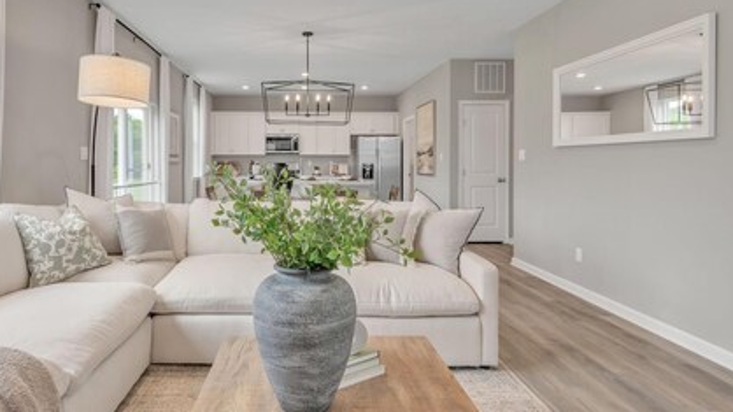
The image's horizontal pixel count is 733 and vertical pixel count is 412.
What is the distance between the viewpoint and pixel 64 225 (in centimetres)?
277

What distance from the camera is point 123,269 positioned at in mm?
2869

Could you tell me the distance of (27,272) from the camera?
8.22 feet

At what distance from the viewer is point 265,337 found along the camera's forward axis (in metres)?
1.36

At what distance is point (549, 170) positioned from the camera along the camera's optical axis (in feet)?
17.4

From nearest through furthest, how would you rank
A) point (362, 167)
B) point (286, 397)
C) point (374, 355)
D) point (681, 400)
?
point (286, 397) < point (374, 355) < point (681, 400) < point (362, 167)

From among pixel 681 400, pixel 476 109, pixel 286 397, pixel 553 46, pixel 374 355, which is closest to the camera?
pixel 286 397

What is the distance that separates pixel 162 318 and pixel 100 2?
3.33 m

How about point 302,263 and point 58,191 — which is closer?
point 302,263

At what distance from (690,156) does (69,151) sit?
170 inches

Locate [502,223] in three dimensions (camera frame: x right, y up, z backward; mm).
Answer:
(1829, -250, -7848)

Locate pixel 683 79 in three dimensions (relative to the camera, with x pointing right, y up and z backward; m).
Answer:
(1.87, 0.75, -3.58)

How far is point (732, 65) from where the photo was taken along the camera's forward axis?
3.23 meters

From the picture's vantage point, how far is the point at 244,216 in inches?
57.2

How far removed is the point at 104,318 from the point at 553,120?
4250 millimetres

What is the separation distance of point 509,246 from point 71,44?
5753 millimetres

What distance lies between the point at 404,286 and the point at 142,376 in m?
1.38

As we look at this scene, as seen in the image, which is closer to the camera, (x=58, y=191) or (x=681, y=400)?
(x=681, y=400)

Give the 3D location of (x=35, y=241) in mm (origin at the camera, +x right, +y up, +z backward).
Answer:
(-1644, -174, -2561)

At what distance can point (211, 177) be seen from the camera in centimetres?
166

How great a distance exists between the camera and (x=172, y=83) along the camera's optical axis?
24.4ft

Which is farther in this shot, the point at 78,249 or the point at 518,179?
the point at 518,179

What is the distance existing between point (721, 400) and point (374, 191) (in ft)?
24.9
